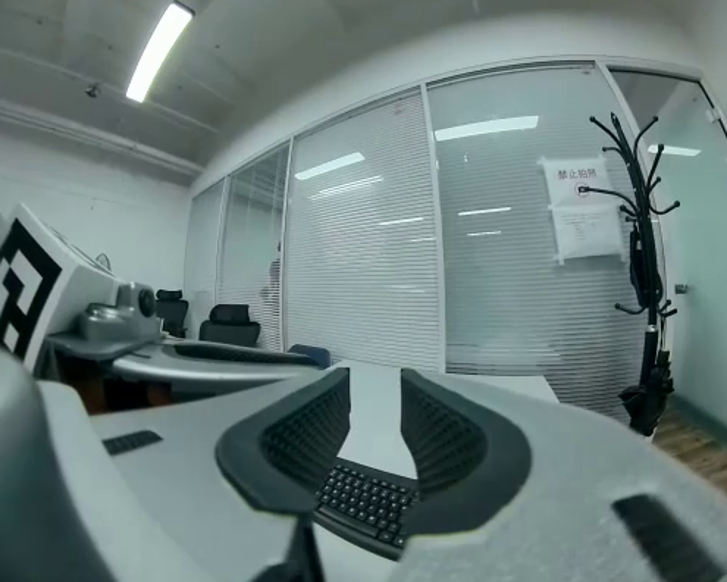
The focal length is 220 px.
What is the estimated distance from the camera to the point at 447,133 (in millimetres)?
939

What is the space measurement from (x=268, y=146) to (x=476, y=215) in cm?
188.3

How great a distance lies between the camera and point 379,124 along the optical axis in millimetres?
1136

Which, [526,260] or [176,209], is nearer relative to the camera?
[526,260]

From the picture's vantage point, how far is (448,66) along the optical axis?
0.870 m

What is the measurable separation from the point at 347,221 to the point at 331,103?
1.016m

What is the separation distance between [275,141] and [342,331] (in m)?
1.719

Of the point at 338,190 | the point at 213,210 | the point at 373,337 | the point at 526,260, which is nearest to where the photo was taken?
the point at 526,260

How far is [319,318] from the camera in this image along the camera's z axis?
4.477 ft

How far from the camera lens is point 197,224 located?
2.464 m

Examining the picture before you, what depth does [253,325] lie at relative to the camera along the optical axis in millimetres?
1603

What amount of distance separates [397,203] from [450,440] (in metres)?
1.159

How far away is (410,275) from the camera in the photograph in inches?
42.26

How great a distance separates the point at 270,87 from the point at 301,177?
5.224 ft

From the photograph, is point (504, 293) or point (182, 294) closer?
point (504, 293)

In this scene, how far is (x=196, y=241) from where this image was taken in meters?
2.448

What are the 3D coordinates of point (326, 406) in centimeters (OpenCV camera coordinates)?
(-1.6, 5.0, 9.2)

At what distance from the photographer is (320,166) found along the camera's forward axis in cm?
136.7

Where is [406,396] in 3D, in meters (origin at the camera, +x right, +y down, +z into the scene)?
(0.020, 0.052, 0.103)

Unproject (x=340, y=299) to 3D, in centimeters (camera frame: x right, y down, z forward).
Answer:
(-13.7, 4.8, 128.5)

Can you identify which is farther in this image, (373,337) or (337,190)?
(337,190)

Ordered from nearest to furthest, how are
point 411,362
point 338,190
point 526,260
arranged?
1. point 526,260
2. point 411,362
3. point 338,190

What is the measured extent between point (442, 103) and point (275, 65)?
2.369 meters
